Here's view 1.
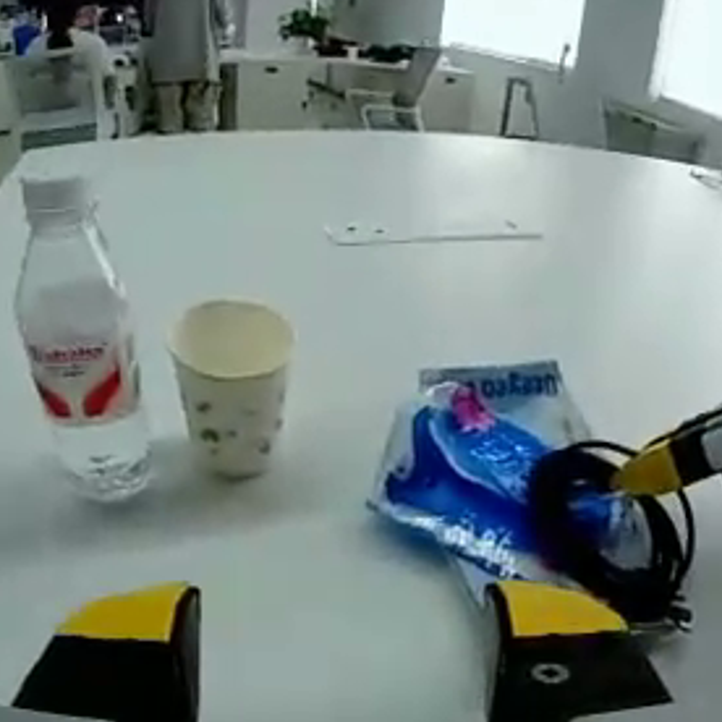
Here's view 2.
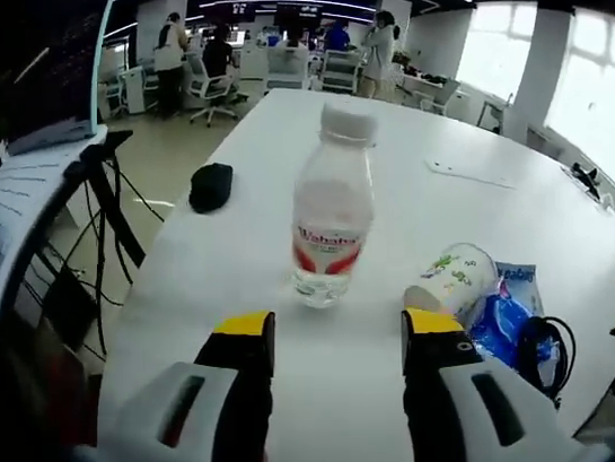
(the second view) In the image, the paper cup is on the right.
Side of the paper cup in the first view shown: left.
